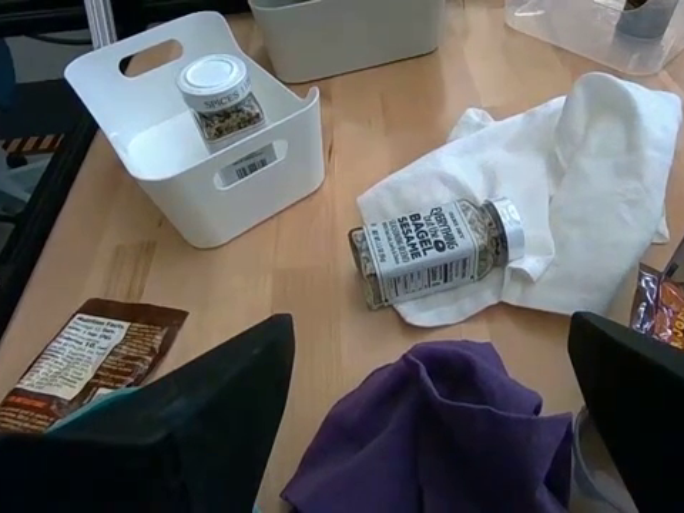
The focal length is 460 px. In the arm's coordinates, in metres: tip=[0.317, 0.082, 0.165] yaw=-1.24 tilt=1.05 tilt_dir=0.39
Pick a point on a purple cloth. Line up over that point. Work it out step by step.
Purple cloth: pixel (431, 413)
Where the gripper would land: (437, 465)
Error right in the image ≈ -0.001 m
Error up in the image ≈ 0.018 m
Image right, in the arm's axes = (cos(yaw), sin(yaw)) = (cos(-1.24), sin(-1.24)) = (0.325, -0.946)
Image up, in the arm's axes = (-sin(yaw), cos(yaw)) = (0.946, 0.325)
Move = error right × image right + error up × image up = -0.001 × (0.325, -0.946) + 0.018 × (0.946, 0.325) = (0.017, 0.007) m
Goal = tip + move = (0.317, 0.082) + (0.017, 0.007) = (0.334, 0.089) m
Length of the move = √(0.017² + 0.007²) = 0.018 m
Already lined up (within 0.02 m)? 0.018 < 0.02, so yes
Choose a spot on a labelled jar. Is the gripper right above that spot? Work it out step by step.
Labelled jar: pixel (441, 250)
Where the gripper would land: (437, 465)
Error right in the image ≈ 0.010 m
Error up in the image ≈ 0.128 m
Image right, in the arm's axes = (cos(yaw), sin(yaw)) = (cos(-1.24), sin(-1.24)) = (0.325, -0.946)
Image up, in the arm's axes = (-sin(yaw), cos(yaw)) = (0.946, 0.325)
Move = error right × image right + error up × image up = 0.010 × (0.325, -0.946) + 0.128 × (0.946, 0.325) = (0.124, 0.032) m
Goal = tip + move = (0.317, 0.082) + (0.124, 0.032) = (0.441, 0.114) m
Length of the move = √(0.124² + 0.032²) = 0.128 m
Lined up (within 0.02 m)? 0.128 ≥ 0.02, so no
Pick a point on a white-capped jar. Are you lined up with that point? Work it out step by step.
White-capped jar: pixel (223, 97)
Where the gripper would land: (437, 465)
Error right in the image ≈ -0.119 m
Error up in the image ≈ 0.204 m
Image right, in the arm's axes = (cos(yaw), sin(yaw)) = (cos(-1.24), sin(-1.24)) = (0.325, -0.946)
Image up, in the arm's axes = (-sin(yaw), cos(yaw)) = (0.946, 0.325)
Move = error right × image right + error up × image up = -0.119 × (0.325, -0.946) + 0.204 × (0.946, 0.325) = (0.154, 0.179) m
Goal = tip + move = (0.317, 0.082) + (0.154, 0.179) = (0.471, 0.261) m
Length of the move = √(0.154² + 0.179²) = 0.236 m
Lined up (within 0.02 m)? 0.236 ≥ 0.02, so no
